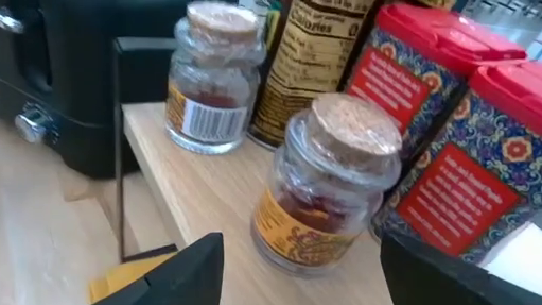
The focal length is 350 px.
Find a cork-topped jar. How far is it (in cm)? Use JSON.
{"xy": [337, 163], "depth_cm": 10.0}
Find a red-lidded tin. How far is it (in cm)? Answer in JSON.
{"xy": [519, 147], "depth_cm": 10.4}
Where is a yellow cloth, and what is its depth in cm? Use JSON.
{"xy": [127, 269], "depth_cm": 26.0}
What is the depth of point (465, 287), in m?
0.07
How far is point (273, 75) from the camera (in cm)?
16.2
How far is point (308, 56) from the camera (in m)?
0.15
